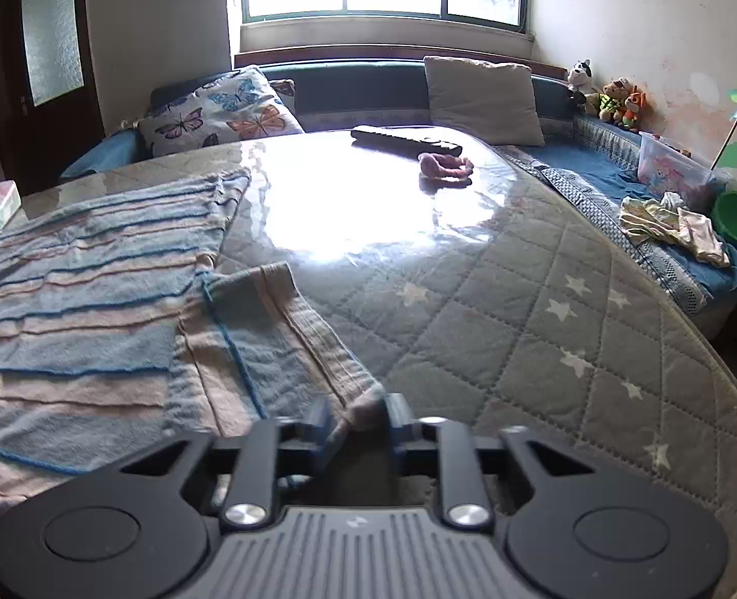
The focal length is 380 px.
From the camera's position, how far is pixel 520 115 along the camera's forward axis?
1669 millimetres

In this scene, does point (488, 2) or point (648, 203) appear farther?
point (488, 2)

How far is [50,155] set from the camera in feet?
5.337

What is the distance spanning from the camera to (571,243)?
304mm

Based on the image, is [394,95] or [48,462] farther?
[394,95]

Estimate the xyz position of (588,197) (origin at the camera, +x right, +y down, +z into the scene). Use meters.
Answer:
(0.826, -0.387, 1.222)

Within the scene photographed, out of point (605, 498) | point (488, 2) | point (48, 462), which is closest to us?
point (605, 498)

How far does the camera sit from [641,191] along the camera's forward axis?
126.8 cm

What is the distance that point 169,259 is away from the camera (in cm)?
27.1

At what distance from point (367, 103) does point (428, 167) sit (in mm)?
1522

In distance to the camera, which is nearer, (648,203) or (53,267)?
(53,267)

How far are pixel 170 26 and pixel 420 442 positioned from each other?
2.152 metres

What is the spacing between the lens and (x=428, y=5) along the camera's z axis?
2.081 meters

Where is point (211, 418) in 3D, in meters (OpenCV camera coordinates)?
(-0.066, 0.050, 0.146)

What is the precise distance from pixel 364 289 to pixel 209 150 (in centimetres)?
43.4

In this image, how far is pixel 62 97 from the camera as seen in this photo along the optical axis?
146.3 centimetres

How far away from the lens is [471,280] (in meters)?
0.258

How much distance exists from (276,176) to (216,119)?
1.203 m

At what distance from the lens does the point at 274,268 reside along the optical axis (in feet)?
0.751

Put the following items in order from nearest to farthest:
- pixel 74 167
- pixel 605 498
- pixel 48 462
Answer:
1. pixel 605 498
2. pixel 48 462
3. pixel 74 167

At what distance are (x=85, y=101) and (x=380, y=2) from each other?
6.551ft

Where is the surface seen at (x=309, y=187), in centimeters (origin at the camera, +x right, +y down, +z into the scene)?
(-6.1, -11.9, 38.8)

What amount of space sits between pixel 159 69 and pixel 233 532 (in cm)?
214.5
